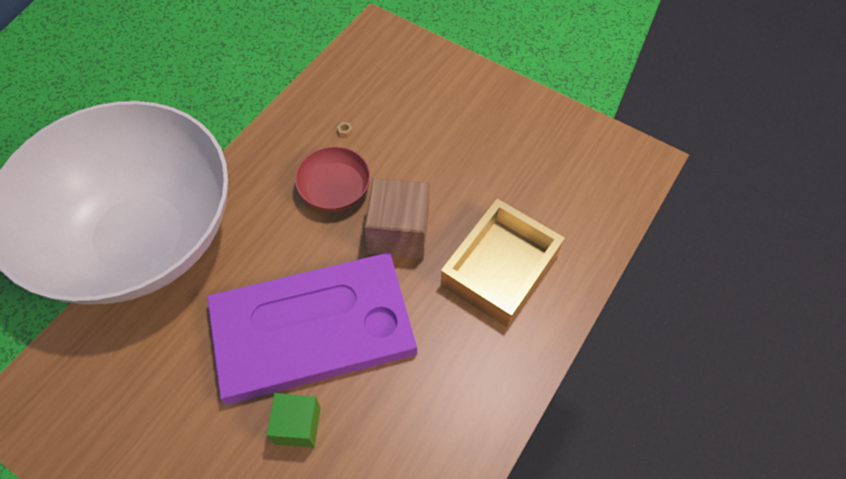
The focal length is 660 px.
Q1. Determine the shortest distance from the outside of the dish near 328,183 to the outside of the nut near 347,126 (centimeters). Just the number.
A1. 2.9

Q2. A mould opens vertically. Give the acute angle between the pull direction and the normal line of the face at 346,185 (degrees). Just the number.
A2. 0

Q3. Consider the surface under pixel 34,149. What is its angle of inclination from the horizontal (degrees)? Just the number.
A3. 76

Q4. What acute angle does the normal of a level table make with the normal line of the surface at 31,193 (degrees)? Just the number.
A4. 61

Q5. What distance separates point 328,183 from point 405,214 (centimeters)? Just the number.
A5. 10.4

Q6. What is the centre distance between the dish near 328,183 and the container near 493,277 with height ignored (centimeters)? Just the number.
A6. 17.0

